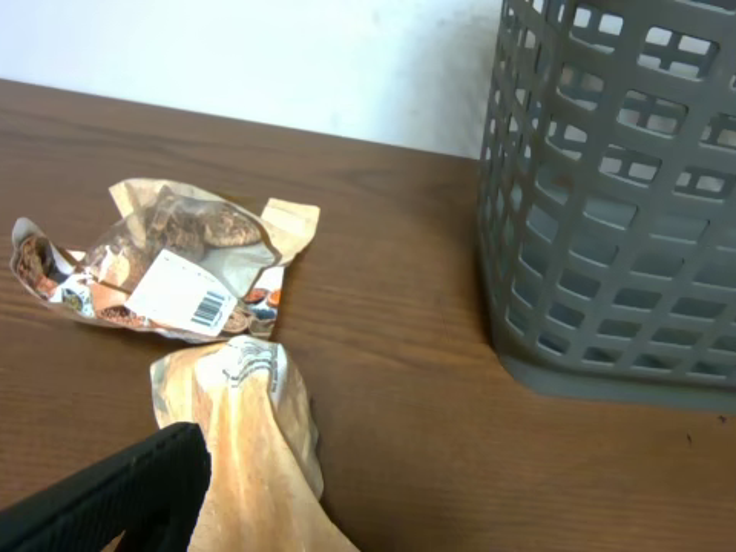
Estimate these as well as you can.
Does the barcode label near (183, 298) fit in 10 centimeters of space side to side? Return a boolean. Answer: true
